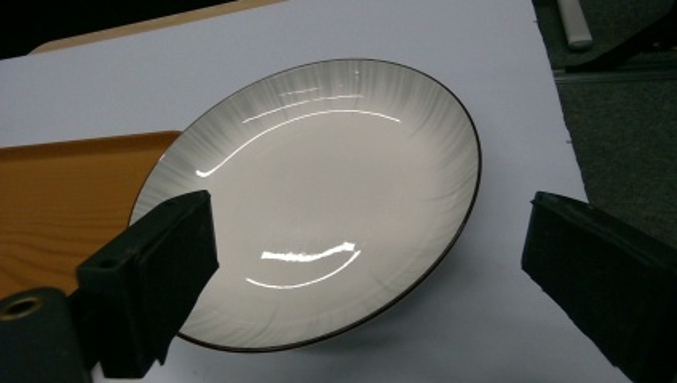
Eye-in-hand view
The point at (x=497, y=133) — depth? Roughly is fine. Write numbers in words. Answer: one hundred ninety-eight millimetres
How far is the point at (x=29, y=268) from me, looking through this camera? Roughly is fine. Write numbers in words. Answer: two hundred twenty-three millimetres
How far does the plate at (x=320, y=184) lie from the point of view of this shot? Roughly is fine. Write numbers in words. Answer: one hundred ninety-nine millimetres
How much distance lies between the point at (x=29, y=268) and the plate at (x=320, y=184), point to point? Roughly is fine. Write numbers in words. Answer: one hundred ninety-eight millimetres
